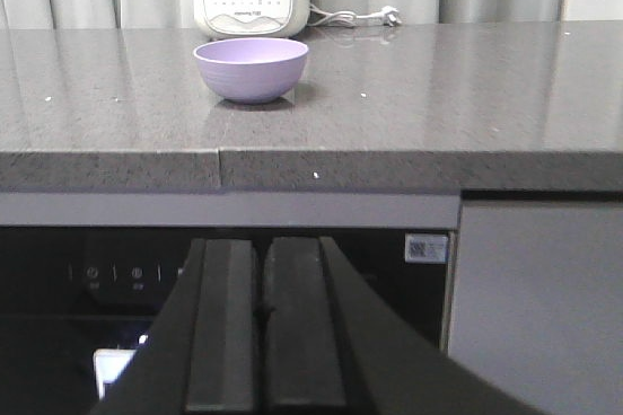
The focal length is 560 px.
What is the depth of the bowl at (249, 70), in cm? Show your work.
True size ~ 11.6 cm
Edges: (200, 70), (303, 70)
Apparent size = 303 - 200 = 103 px
Distance = focal length * true size / apparent size = 560 * 11.6 / 103 = 63.1 cm
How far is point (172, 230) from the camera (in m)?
0.574
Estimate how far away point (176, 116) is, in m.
0.618
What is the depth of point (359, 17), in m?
1.087
